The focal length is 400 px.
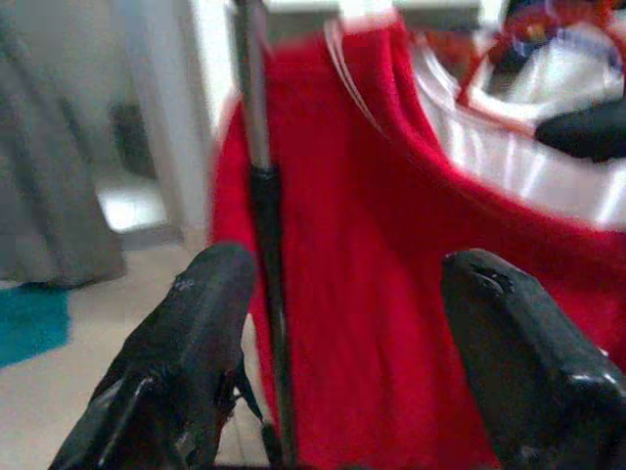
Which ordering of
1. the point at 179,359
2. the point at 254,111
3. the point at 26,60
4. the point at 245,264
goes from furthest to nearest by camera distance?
the point at 26,60 → the point at 254,111 → the point at 245,264 → the point at 179,359

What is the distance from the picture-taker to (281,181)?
0.334 m

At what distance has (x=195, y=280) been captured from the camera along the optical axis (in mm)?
77

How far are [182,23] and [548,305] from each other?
962mm

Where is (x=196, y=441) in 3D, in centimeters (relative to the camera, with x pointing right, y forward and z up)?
(-2.0, 6.6, -3.4)

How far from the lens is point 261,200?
1.095 feet

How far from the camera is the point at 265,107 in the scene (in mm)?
294

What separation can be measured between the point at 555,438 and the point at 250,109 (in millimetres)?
276

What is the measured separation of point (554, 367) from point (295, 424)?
53.9 centimetres

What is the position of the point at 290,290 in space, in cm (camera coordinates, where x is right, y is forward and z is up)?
(-2.8, 40.5, -5.5)

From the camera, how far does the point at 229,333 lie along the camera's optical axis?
0.259 feet

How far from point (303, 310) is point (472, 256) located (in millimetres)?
335

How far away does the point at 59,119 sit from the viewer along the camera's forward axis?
3.175 ft

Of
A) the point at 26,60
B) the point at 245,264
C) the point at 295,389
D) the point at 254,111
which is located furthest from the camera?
the point at 26,60

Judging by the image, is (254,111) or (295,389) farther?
(295,389)

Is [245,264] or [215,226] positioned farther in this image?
[215,226]

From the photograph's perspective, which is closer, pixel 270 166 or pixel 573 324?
pixel 573 324

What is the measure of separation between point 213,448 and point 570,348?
0.063 meters

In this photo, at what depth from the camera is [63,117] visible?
98.1 cm

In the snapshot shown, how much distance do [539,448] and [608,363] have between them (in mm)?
17

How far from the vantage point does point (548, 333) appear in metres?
0.064

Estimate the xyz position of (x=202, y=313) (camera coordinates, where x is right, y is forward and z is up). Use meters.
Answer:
(-0.020, 0.068, -0.013)

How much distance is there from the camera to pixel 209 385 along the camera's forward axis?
0.225ft
